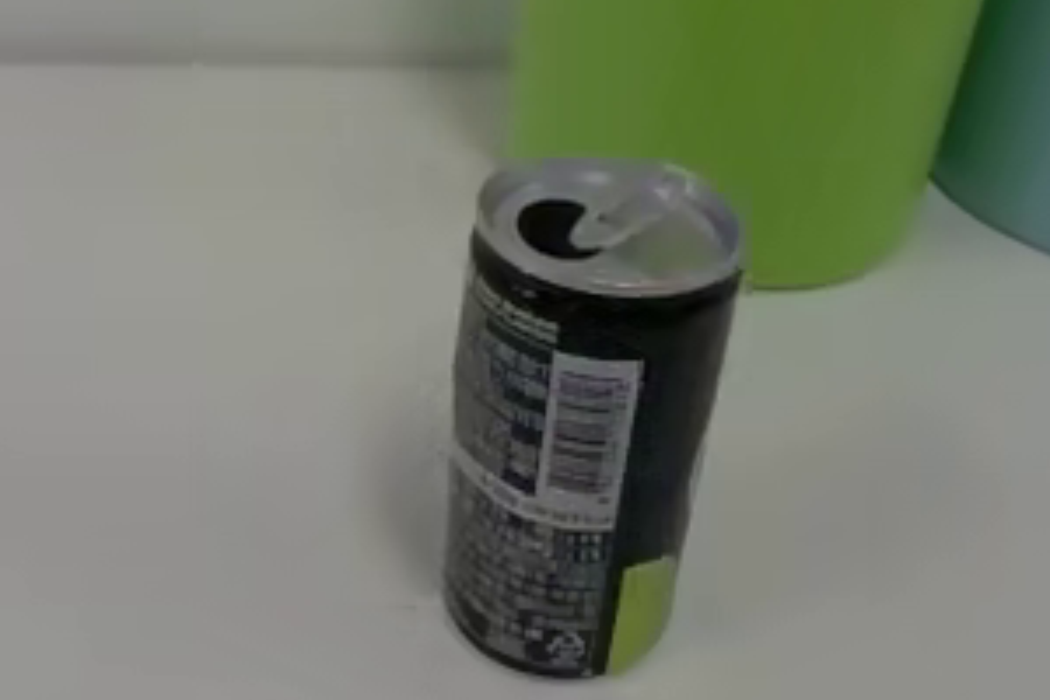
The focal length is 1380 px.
[INFO] object width the can @ (589, 414): 5 centimetres
[INFO] length estimate for the can @ (589, 414): 11 centimetres
